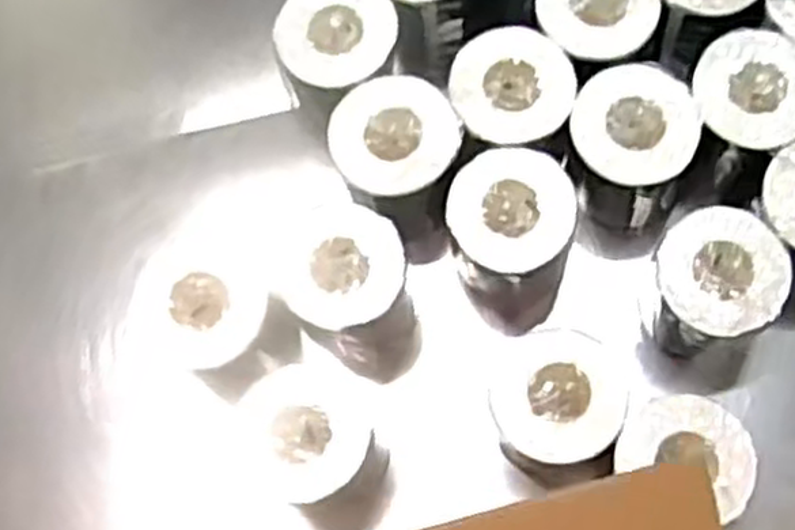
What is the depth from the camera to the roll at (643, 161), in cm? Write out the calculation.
Edges: (637, 61), (637, 241)
Actual span parallel to the image plane ≈ 14.2 cm
Span in the image = 241 - 61 = 180 px
Focal length ≈ 1000 px
Distance from the camera = focal length · actual span / span in the image = 1000 · 14.2 / 180 = 78.9 cm
